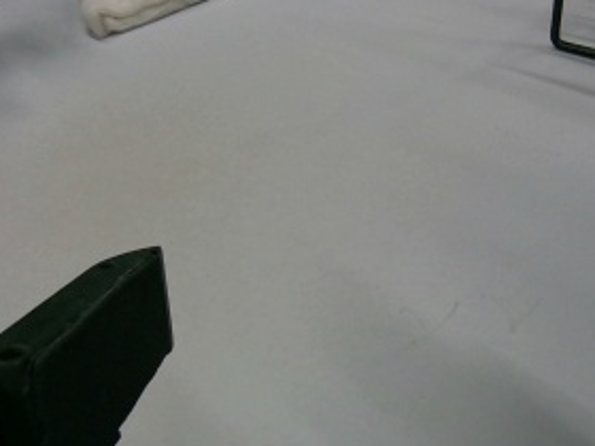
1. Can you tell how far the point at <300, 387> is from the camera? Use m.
It's about 0.144m away.
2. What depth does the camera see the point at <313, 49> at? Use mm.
Depth: 280mm.
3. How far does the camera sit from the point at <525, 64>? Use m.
Somewhere near 0.217m.
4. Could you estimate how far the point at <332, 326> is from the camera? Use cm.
15.5cm from the camera.
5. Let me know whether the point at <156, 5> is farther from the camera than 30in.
No.
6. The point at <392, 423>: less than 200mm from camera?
Yes.
